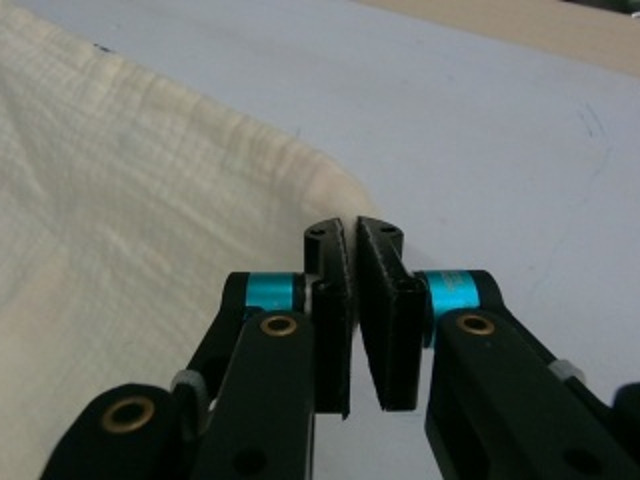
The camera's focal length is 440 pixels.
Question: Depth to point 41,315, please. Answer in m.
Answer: 0.189 m

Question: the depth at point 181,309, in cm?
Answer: 17.4 cm

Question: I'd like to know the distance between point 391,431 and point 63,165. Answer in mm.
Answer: 188 mm

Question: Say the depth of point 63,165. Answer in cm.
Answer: 20.4 cm

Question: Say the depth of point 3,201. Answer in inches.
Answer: 8.6 in

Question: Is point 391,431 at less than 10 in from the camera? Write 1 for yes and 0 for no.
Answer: 1

